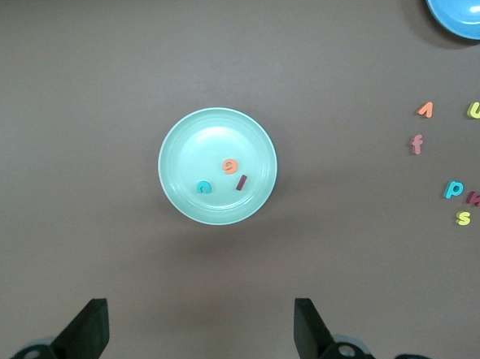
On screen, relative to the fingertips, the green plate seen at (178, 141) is higher.
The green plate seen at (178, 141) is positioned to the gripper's left.
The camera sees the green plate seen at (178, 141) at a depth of 53.0 cm.
